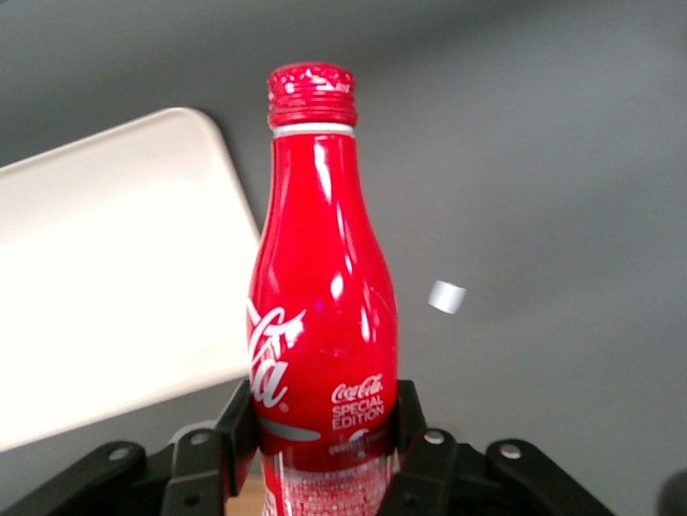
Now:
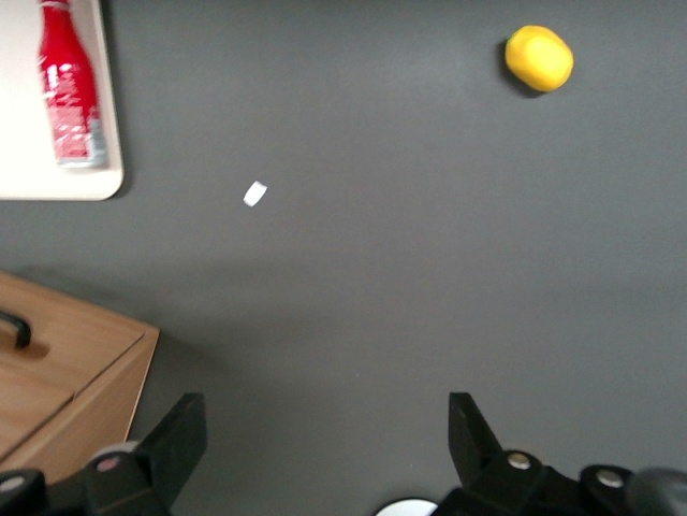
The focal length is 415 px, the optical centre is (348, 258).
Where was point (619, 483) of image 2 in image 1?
on the gripper
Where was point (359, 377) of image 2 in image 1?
[629, 470]
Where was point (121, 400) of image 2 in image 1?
out of view
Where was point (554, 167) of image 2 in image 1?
out of view
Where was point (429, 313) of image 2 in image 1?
out of view
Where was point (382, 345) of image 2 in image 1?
[649, 424]
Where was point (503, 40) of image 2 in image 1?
out of view
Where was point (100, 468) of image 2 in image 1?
on the gripper
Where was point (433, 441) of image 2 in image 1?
out of view
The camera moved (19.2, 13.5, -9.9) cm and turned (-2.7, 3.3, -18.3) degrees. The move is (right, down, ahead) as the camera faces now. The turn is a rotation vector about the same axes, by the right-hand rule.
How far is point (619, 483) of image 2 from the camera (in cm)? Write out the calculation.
In image 1: it moves with the camera, so can't triangulate
Estimated depth ≈ 8.7 cm
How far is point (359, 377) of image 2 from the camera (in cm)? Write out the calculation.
In image 1: (629, 470)
Lens distortion: small
With the camera's turn undone = (629, 470) rotated by (2.7, -3.3, 18.3) degrees = (517, 509)
Disparity in x = 517 − 359 = 158 px
Pixels from centre = 517 − 348 = 169 px
Depth = (focal length × move right − pixels from centre × move ahead) ÷ disparity = (415 × 19.2 − 169 × (-9.9)) ÷ 158 = (7968 − (-1673.1)) ÷ 158 = 9641.1 ÷ 158 = 61.0 cm
